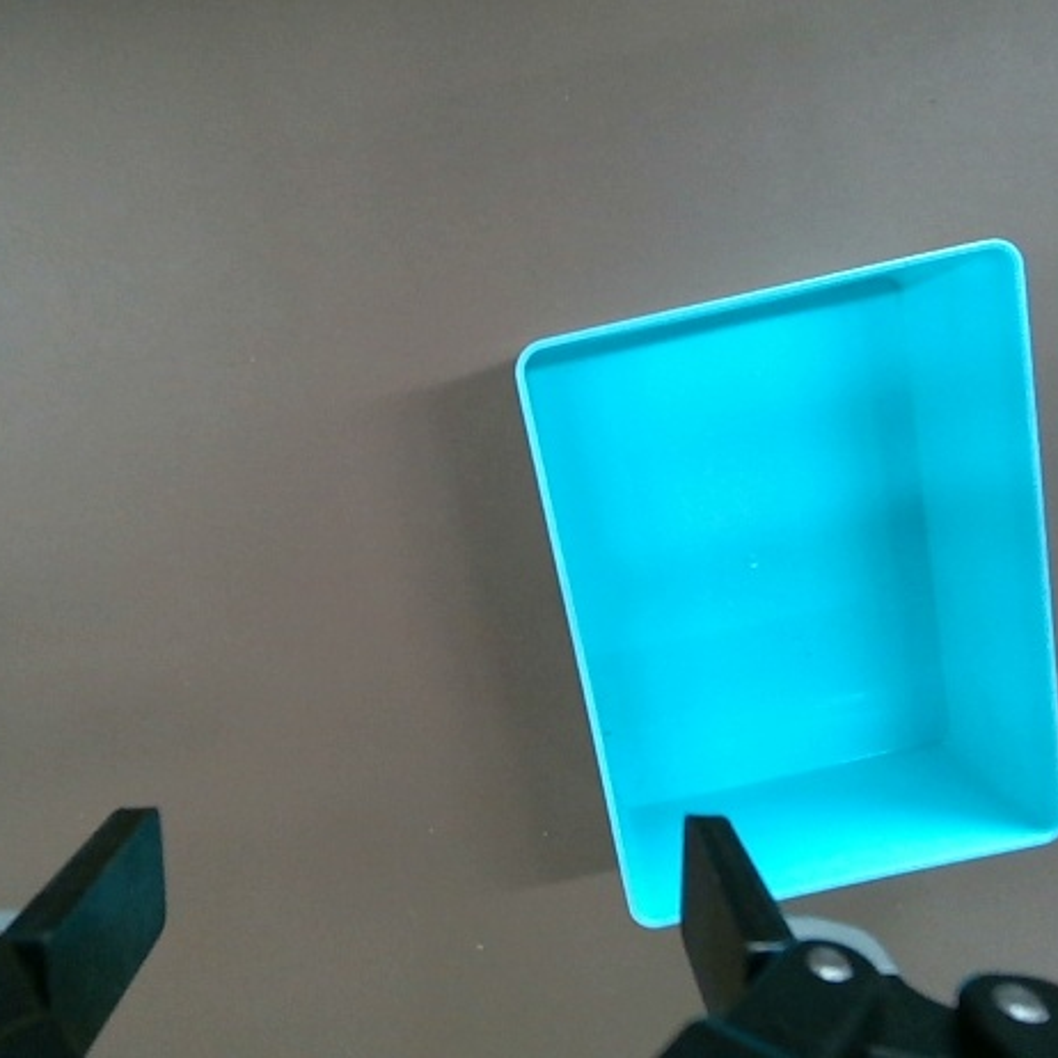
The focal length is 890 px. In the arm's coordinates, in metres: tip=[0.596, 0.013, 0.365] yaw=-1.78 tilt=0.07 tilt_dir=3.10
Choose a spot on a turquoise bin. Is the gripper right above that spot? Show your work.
Turquoise bin: at (791, 486)
Spot straight below the gripper: (456, 497)
Error right in the image ≈ 0.199 m
Error up in the image ≈ 0.005 m
Image right, in the arm's axes = (cos(yaw), sin(yaw)) = (cos(-1.78), sin(-1.78)) = (-0.208, -0.978)
Image up, in the arm's axes = (-sin(yaw), cos(yaw)) = (0.978, -0.208)
Move = error right * image right + error up * image up = 0.199 * (-0.208, -0.978) + 0.005 * (0.978, -0.208) = (-0.037, -0.196) m
Goal = tip + move = (0.596, 0.013) + (-0.037, -0.196) = (0.559, -0.183) m
Length of the move = sqrt((-0.037)^2 + (-0.196)^2) = 0.199 m
Lined up (within 0.02 m)? 0.199 >= 0.02, so no
